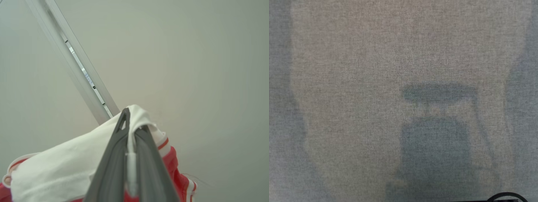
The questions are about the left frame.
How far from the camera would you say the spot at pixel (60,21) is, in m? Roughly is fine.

Roughly 0.33 metres.

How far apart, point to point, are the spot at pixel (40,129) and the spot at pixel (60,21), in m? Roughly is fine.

My estimate is 0.32 metres.

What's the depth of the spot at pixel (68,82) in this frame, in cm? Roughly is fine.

Estimated at 37 centimetres.

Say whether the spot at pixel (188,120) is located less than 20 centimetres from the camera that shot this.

no

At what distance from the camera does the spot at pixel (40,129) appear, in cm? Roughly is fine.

41 centimetres from the camera.

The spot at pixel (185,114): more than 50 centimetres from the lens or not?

no

